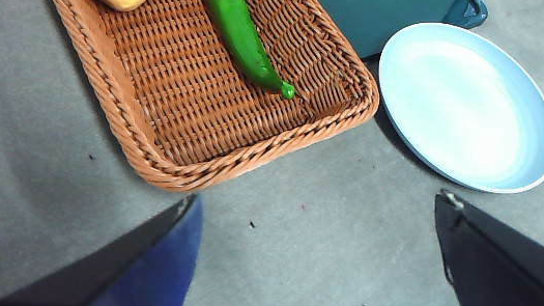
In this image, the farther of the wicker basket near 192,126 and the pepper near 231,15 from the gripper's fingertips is the pepper.
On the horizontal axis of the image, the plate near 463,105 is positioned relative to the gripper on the right.
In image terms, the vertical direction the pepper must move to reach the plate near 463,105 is down.
